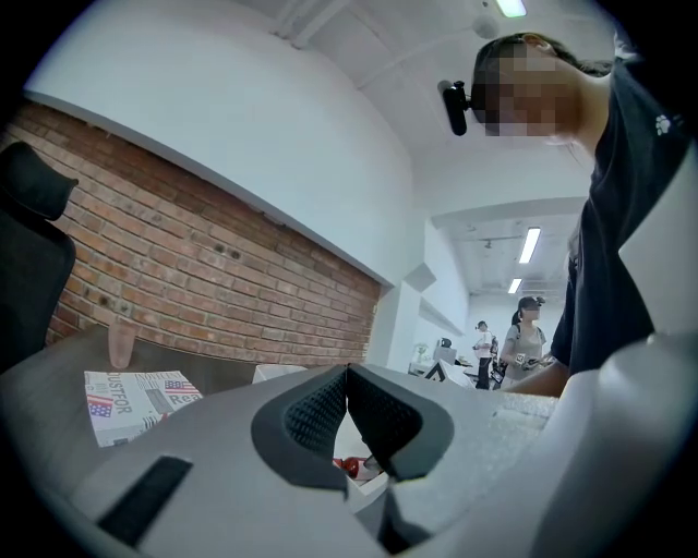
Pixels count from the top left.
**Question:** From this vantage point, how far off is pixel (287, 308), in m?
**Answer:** 0.808 m.

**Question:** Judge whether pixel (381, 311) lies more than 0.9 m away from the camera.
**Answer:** Yep.

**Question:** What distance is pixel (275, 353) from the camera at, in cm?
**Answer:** 74.7 cm.

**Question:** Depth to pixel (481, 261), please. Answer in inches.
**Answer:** 131.3 in.

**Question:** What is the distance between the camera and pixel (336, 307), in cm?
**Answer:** 104.5 cm.

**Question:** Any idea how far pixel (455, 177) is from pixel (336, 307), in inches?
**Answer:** 66.5 in.

